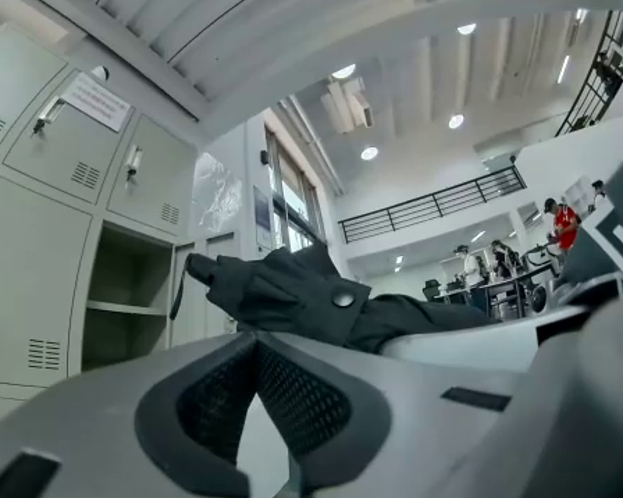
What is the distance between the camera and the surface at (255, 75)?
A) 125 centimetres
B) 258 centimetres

A) 125 centimetres

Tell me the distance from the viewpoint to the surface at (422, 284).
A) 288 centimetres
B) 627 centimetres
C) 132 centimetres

B) 627 centimetres

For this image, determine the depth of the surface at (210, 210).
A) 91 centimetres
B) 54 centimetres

A) 91 centimetres

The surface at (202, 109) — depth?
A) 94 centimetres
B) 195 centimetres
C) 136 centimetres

C) 136 centimetres

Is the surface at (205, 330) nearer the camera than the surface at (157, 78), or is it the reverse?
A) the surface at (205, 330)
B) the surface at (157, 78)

A) the surface at (205, 330)

